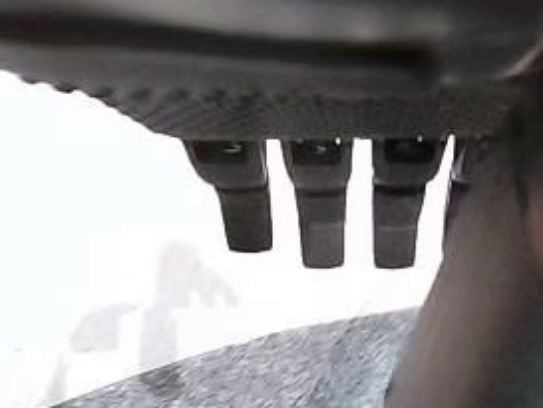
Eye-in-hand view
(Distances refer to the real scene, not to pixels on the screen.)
(1) The point at (x=146, y=180) to the point at (x=357, y=311), how far?
Solution: The Euclidean distance from the point at (x=146, y=180) to the point at (x=357, y=311) measures 0.274 m.
(2) What depth does the camera see the point at (x=146, y=180) at?
Solution: The camera is separated from the point at (x=146, y=180) by 0.669 m.
(3) How far off is the point at (x=368, y=329) from the point at (x=331, y=387)?
Solution: The segment joining the point at (x=331, y=387) and the point at (x=368, y=329) has a length of 0.082 m.
(4) please estimate depth for the point at (x=331, y=387)
Solution: Along the camera's viewing axis, the point at (x=331, y=387) is 0.639 m out.
(5) What depth would a depth sensor at the camera report for the point at (x=315, y=174)?
Solution: The camera is separated from the point at (x=315, y=174) by 0.138 m.
(6) Can you tell if the point at (x=58, y=215) is closer to the camera than the point at (x=283, y=110)?
Solution: No
